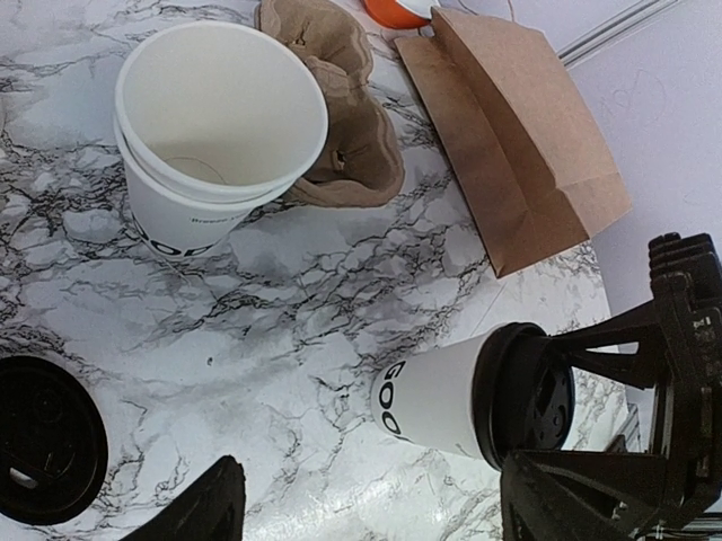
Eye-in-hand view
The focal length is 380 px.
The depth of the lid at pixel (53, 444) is 146 mm.
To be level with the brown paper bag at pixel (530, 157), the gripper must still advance 298 mm.
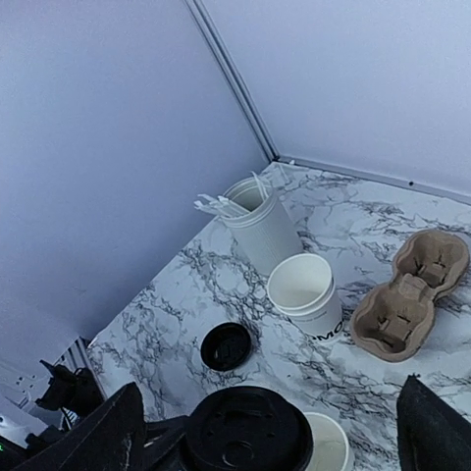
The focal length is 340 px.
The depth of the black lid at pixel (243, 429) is 185 mm.
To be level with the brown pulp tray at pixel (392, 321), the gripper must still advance 289 mm.
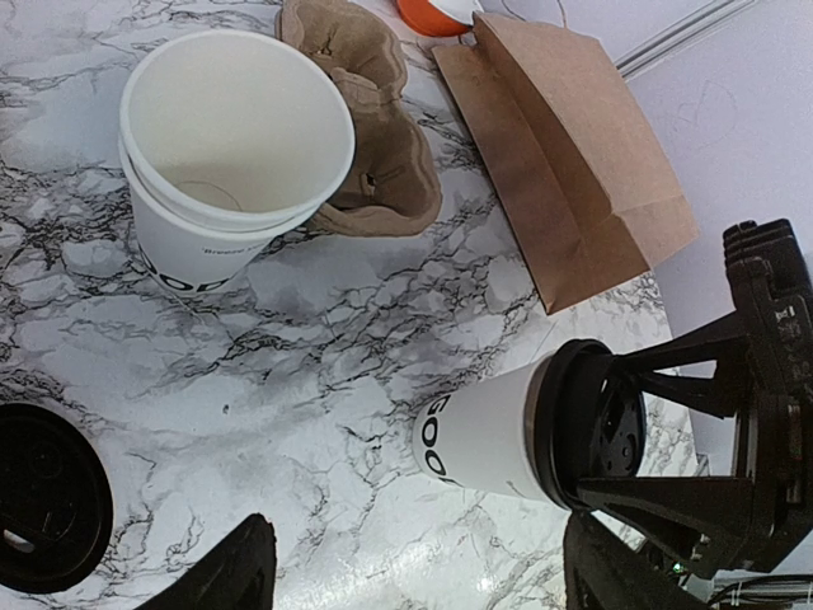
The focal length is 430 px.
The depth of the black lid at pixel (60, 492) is 148 mm.
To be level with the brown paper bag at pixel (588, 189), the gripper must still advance 298 mm.
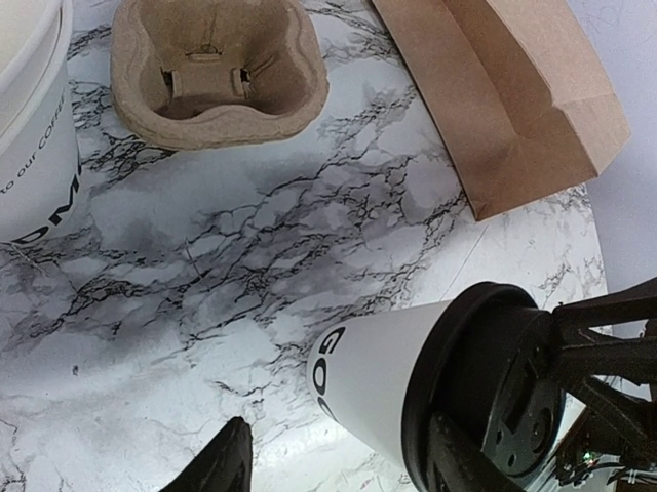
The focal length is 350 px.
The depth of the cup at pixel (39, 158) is 74 mm.
